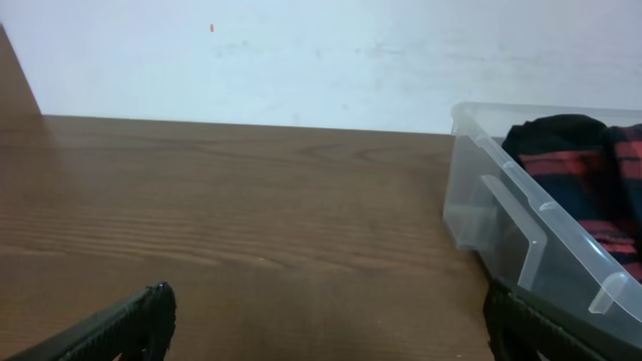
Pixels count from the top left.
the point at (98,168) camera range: 461 mm
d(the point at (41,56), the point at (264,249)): 565 mm
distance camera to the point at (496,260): 309 mm
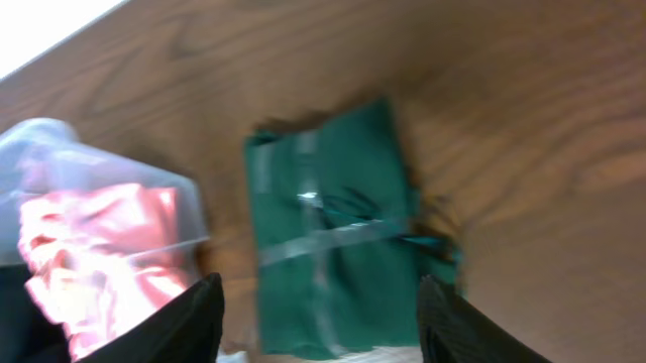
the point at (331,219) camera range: 241 mm
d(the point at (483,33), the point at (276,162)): 191 mm
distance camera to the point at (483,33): 251 mm
